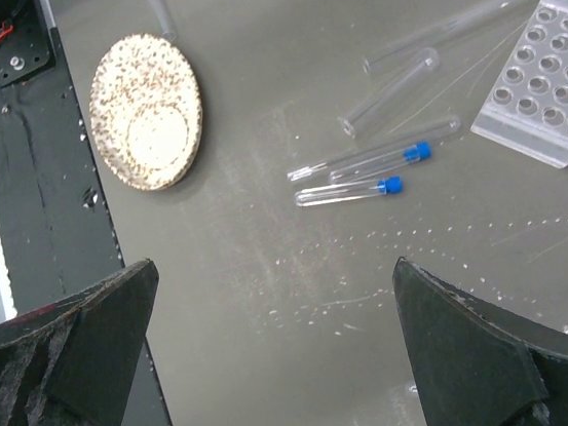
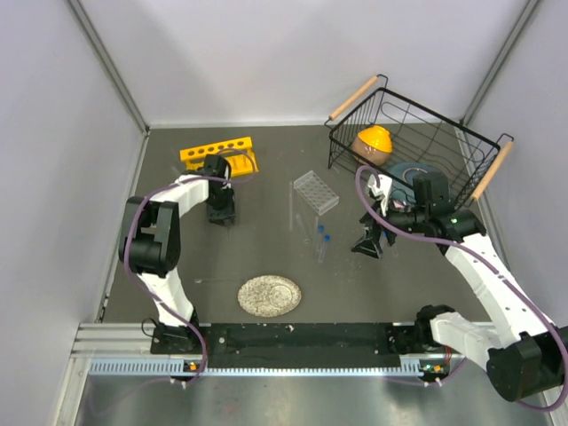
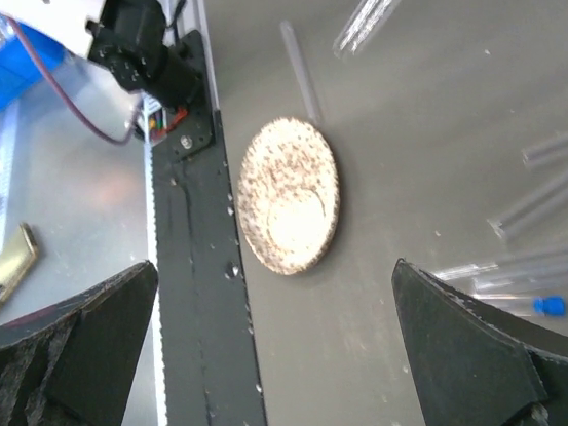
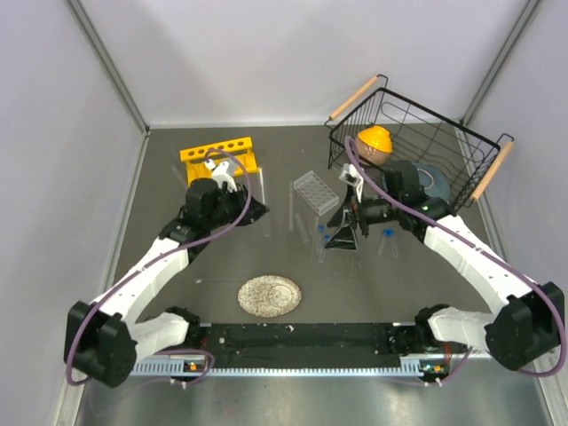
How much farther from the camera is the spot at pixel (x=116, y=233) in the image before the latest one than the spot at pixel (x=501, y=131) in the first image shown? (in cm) 22.3
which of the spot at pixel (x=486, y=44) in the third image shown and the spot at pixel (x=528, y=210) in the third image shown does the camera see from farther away spot at pixel (x=486, y=44) in the third image shown
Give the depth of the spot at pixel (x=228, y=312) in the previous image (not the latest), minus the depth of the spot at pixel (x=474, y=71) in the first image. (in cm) 7.0
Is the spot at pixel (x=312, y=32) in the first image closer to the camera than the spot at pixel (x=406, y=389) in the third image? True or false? False
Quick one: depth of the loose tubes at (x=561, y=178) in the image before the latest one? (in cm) 29.6
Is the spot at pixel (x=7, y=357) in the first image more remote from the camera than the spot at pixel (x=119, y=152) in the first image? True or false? False
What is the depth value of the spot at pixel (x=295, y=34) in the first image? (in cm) 38.0
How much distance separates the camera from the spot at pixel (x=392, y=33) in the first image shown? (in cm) 36.1
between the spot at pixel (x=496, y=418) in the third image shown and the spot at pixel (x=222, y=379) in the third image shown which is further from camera spot at pixel (x=222, y=379) in the third image shown
